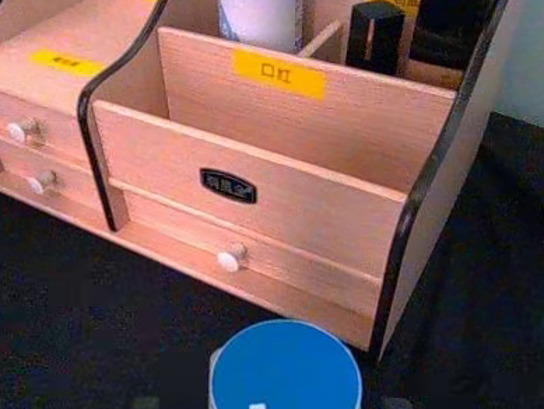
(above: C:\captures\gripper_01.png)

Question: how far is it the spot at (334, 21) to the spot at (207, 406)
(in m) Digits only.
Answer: 0.212

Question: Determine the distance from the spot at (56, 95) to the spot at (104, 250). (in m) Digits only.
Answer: 0.090

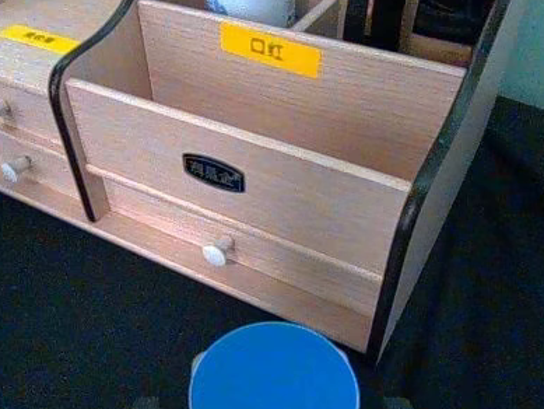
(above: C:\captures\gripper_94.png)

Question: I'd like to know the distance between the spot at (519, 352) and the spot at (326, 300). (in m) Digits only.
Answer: 0.087

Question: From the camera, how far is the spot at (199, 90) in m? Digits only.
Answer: 0.286

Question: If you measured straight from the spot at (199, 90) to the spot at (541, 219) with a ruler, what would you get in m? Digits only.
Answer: 0.195

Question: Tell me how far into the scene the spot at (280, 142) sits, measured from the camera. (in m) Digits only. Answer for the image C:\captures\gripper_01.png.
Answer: 0.300

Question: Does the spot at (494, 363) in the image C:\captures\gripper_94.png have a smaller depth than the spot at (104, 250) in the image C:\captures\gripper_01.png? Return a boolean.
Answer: True

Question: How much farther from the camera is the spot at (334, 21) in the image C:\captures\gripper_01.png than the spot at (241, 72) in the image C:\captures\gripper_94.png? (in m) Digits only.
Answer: 0.043

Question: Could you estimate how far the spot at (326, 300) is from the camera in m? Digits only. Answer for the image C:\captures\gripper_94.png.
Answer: 0.258

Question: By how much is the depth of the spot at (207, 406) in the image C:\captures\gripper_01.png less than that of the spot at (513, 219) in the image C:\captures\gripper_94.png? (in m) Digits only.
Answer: 0.060

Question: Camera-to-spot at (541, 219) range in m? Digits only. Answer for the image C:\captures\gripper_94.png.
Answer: 0.302

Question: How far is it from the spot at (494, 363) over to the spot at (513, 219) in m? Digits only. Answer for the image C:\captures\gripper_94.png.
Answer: 0.095

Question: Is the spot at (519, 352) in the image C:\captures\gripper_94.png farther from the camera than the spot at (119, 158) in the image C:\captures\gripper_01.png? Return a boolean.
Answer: False

